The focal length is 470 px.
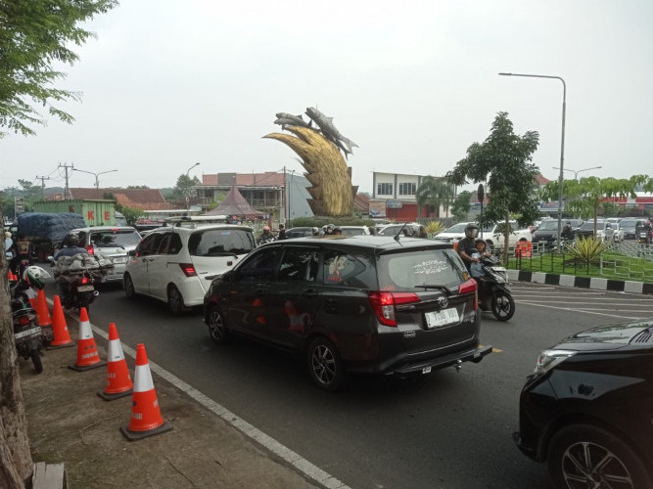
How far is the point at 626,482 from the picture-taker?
8.56 ft

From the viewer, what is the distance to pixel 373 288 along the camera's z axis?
14.6 feet

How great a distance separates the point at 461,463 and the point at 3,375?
327cm

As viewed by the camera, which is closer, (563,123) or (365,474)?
(365,474)

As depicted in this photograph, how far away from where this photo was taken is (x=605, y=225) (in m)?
28.6

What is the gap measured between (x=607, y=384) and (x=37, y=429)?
15.0ft

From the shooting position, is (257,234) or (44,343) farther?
(257,234)

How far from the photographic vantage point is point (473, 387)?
5113mm

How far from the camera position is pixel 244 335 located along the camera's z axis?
242 inches

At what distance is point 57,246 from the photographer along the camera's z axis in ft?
60.9

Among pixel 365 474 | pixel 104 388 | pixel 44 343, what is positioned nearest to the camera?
pixel 365 474

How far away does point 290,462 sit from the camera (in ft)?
12.0

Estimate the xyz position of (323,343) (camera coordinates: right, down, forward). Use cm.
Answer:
(-3, 103, 489)

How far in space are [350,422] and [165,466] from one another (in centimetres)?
161

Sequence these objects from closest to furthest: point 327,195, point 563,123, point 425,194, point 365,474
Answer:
point 365,474, point 563,123, point 327,195, point 425,194

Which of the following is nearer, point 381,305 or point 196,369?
point 381,305

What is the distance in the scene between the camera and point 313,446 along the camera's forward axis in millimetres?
3905

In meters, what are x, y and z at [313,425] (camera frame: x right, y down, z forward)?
(-0.12, 1.64, 4.27)

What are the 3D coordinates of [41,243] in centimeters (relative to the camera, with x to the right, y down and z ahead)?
(-1254, -7, 2083)

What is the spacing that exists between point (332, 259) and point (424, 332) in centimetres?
122

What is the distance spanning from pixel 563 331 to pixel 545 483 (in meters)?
4.87

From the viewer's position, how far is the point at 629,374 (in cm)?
263

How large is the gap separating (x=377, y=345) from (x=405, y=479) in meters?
1.21
